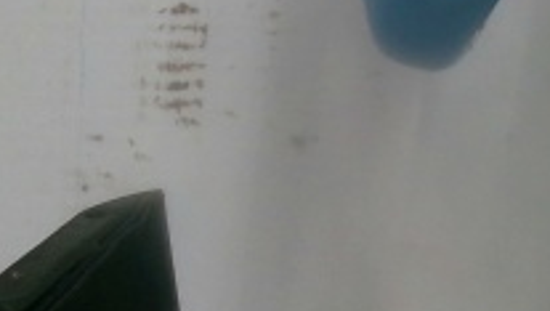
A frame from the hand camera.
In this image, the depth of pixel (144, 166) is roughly 37.1 centimeters.
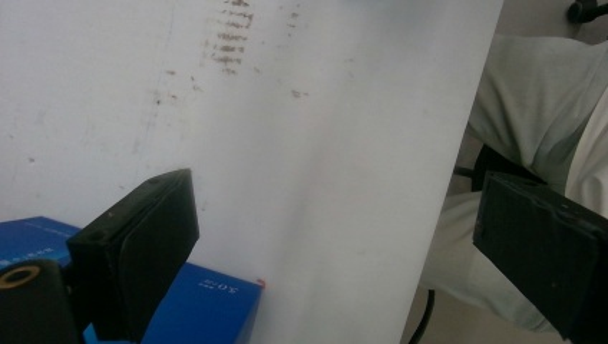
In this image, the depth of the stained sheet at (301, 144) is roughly 30.0 centimeters.
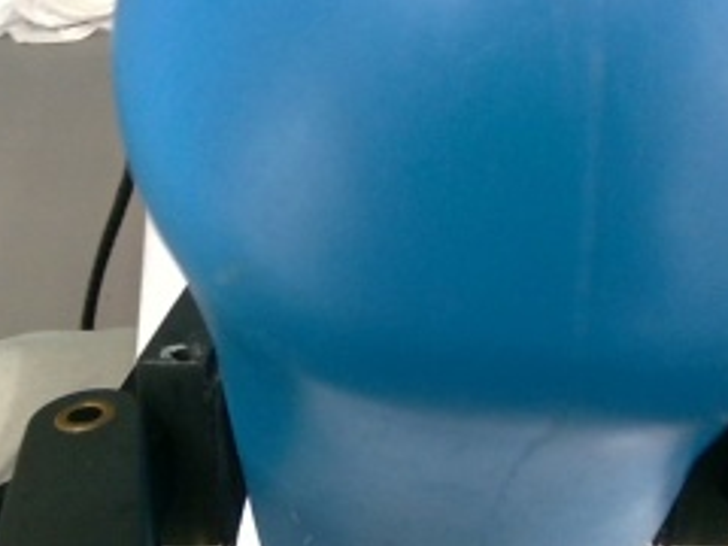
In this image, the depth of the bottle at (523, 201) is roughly 4.1 centimeters.
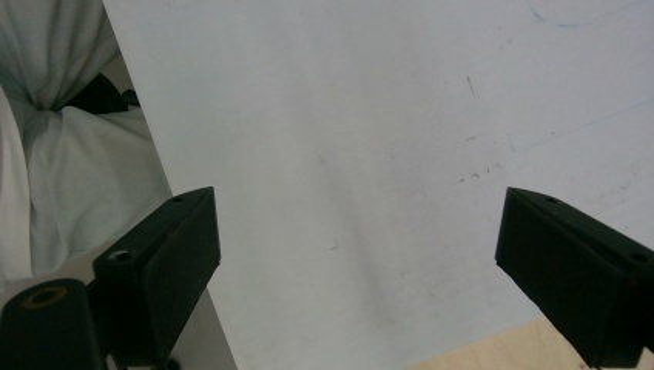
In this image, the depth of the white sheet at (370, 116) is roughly 25.1 centimeters.
